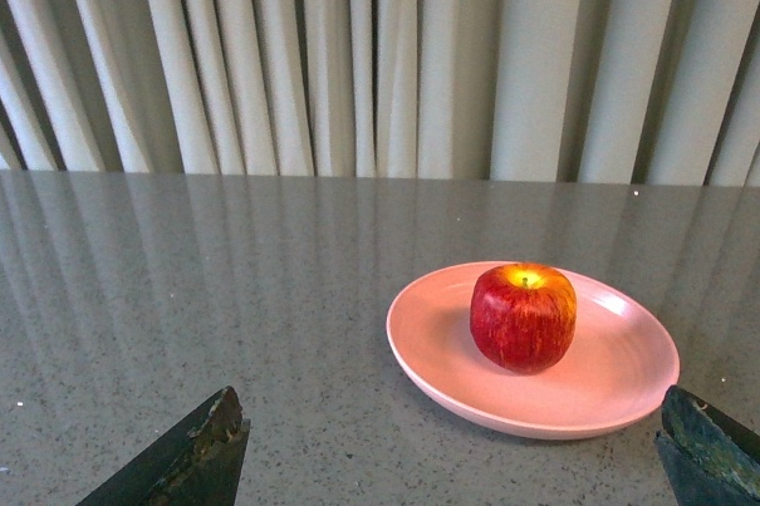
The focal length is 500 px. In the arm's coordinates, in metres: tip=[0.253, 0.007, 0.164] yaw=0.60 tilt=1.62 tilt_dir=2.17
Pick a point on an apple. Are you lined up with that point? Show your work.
Apple: pixel (523, 315)
Spot straight below the gripper: below the picture
Error right in the picture ≈ 0.070 m
Error up in the picture ≈ 0.180 m
Picture right, in the arm's axes = (cos(yaw), sin(yaw)) = (cos(0.60), sin(0.60)) = (0.825, 0.565)
Picture up, in the arm's axes = (-sin(yaw), cos(yaw)) = (-0.565, 0.825)
Move = error right × picture right + error up × picture up = 0.070 × (0.825, 0.565) + 0.180 × (-0.565, 0.825) = (-0.044, 0.188) m
New position = tip + move = (0.253, 0.007) + (-0.044, 0.188) = (0.209, 0.195) m
Distance to move = √((-0.044)² + 0.188²) = 0.193 m
Lined up (within 0.02 m)? 0.193 ≥ 0.02, so no
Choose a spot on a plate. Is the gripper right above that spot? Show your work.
Plate: pixel (619, 379)
Spot straight below the gripper: below the picture
Error right in the picture ≈ 0.143 m
Error up in the picture ≈ 0.187 m
Picture right, in the arm's axes = (cos(yaw), sin(yaw)) = (cos(0.60), sin(0.60)) = (0.825, 0.565)
Picture up, in the arm's axes = (-sin(yaw), cos(yaw)) = (-0.565, 0.825)
Move = error right × picture right + error up × picture up = 0.143 × (0.825, 0.565) + 0.187 × (-0.565, 0.825) = (0.012, 0.235) m
New position = tip + move = (0.253, 0.007) + (0.012, 0.235) = (0.265, 0.242) m
Distance to move = √(0.012² + 0.235²) = 0.235 m
Lined up (within 0.02 m)? 0.235 ≥ 0.02, so no
